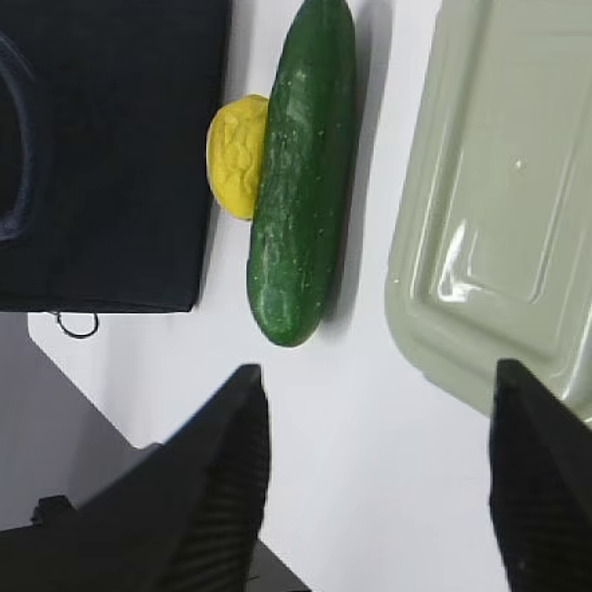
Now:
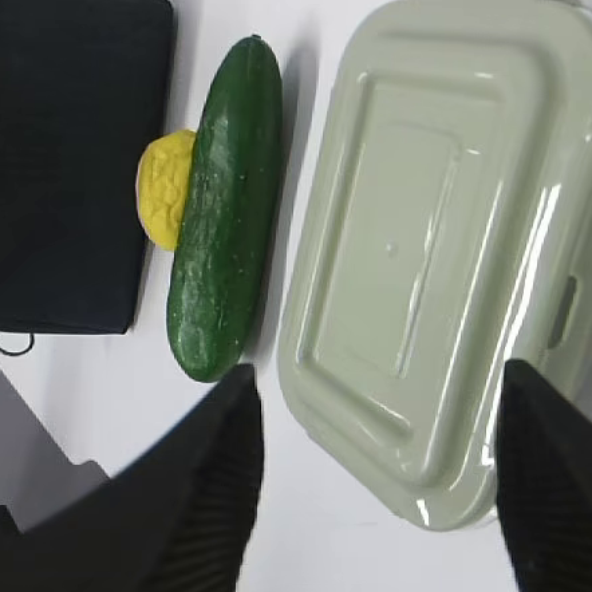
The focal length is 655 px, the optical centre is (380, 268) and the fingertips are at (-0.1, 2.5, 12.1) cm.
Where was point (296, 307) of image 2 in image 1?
[408, 245]
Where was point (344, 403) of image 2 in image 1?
[471, 337]
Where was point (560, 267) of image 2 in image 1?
out of view
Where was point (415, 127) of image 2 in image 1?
[547, 34]
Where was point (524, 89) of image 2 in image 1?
out of view
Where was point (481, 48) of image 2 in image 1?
out of view
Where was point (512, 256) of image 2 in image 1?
out of view
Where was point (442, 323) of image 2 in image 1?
[587, 237]
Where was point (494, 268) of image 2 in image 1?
out of view
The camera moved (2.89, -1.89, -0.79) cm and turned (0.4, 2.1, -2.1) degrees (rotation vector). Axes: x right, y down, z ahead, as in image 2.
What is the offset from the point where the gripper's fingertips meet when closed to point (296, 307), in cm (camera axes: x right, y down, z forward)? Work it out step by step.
Match in image 1: (408, 245)
Lens distortion: small
Without the rotation = (408, 245) rotated by (-0.4, -2.1, 2.1) degrees = (385, 250)
Shift in x = 385 - 296 = 89 px
Pixels from centre = 385 - 380 = 5 px
Depth = (focal length * move right - pixels from centre * move ahead) / shift = (655 * 2.89 - 5 * (-0.79)) / 89 = (1892.95 - (-3.95)) / 89 = 1896.9 / 89 = 21.3 cm
Right of the camera = (x - centre x) * depth / focal length = (296 - 380) * 21.3 / 655 = -2.7 cm
Down from the camera = (y - centre y) * depth / focal length = (307 - 268) * 21.3 / 655 = 1.3 cm
Offset = (right, down, depth) - fingertips = (-2.7, 1.3, 21.3) - (-0.1, 2.5, 12.1) = (-2.6, -1.2, 9.2) cm
If I closed now, would that point be between the fingertips? no
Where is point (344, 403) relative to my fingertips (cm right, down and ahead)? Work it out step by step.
Match in image 1: (471, 337)
Lens distortion: small
Without the rotation = (471, 337) rotated by (-0.4, -2.1, 2.1) degrees = (444, 344)
Shift in x = 444 - 344 = 100 px
Pixels from centre = 444 - 380 = 64 px
Depth = (focal length * move right - pixels from centre * move ahead) / shift = (655 * 2.89 - 64 * (-0.79)) / 100 = (1892.95 - (-50.56)) / 100 = 1943.51 / 100 = 19.4 cm
Right of the camera = (x - centre x) * depth / focal length = (344 - 380) * 19.4 / 655 = -1.1 cm
Down from the camera = (y - centre y) * depth / focal length = (403 - 268) * 19.4 / 655 = 4.0 cm
Offset = (right, down, depth) - fingertips = (-1.1, 4.0, 19.4) - (-0.1, 2.5, 12.1) = (-1.0, 1.5, 7.3) cm
If I closed now, would that point be between the fingertips? no
